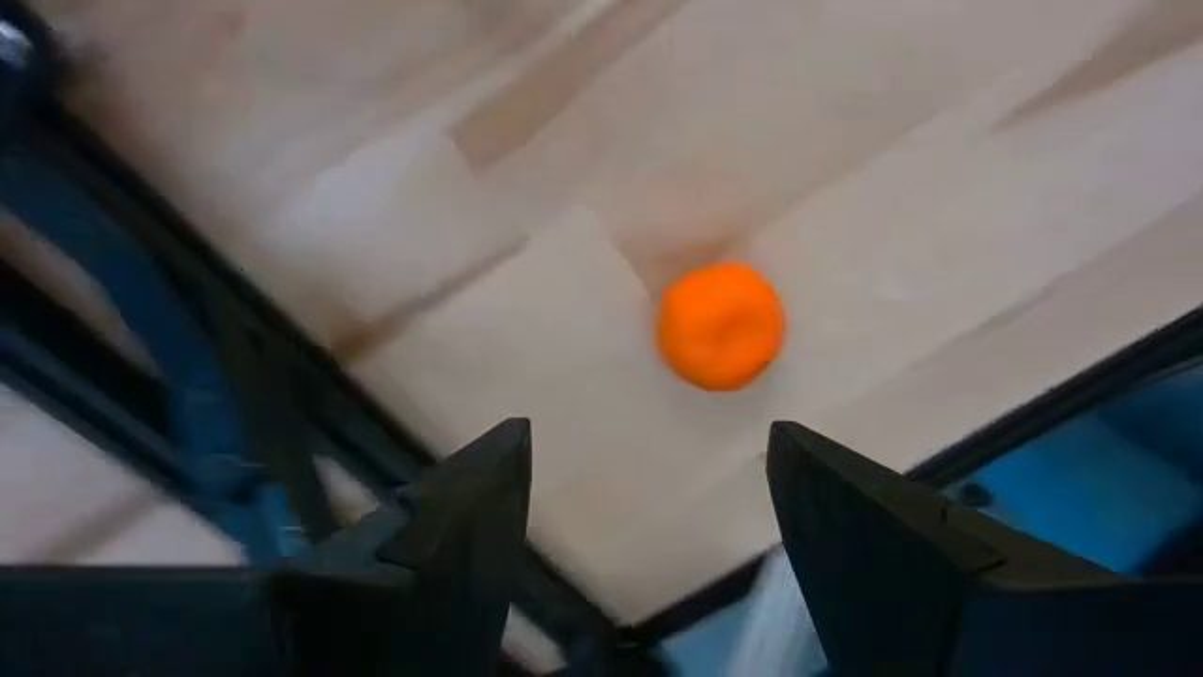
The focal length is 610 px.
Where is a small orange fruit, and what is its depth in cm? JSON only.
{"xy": [718, 326], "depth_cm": 20.2}
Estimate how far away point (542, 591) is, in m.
0.275
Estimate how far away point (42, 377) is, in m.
0.198
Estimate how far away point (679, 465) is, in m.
0.263
